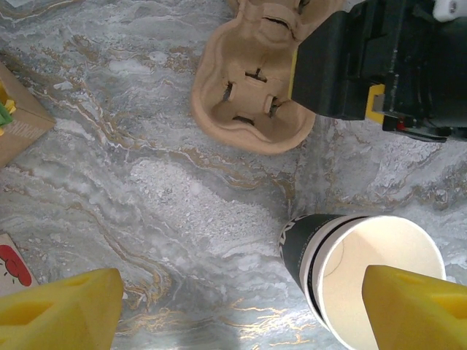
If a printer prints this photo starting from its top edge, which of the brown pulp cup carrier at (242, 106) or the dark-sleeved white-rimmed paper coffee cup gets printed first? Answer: the brown pulp cup carrier
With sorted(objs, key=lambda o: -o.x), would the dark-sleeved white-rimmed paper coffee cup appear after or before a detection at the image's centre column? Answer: before
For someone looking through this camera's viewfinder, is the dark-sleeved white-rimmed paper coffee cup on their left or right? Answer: right
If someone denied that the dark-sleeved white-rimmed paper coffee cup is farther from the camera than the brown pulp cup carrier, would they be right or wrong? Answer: right
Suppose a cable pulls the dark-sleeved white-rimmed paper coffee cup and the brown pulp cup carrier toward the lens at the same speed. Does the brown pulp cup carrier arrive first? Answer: no
